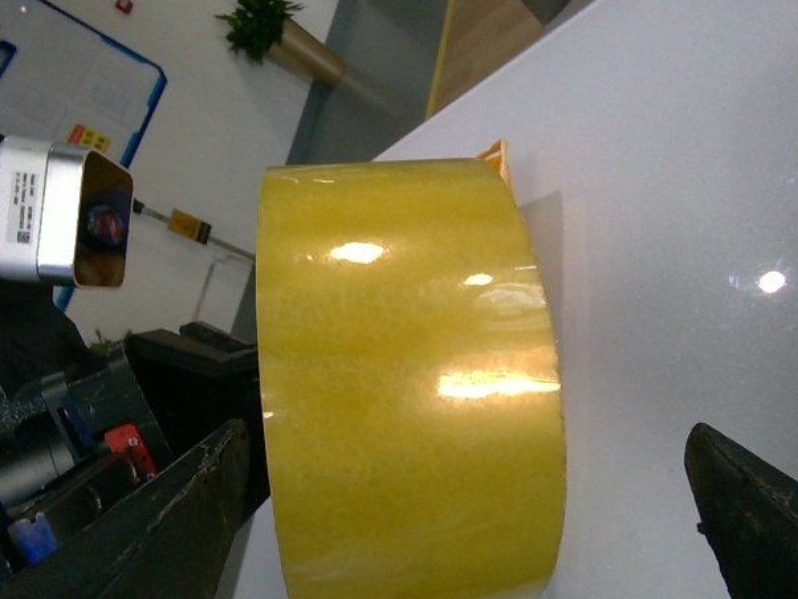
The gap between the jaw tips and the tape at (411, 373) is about 2.2 cm.
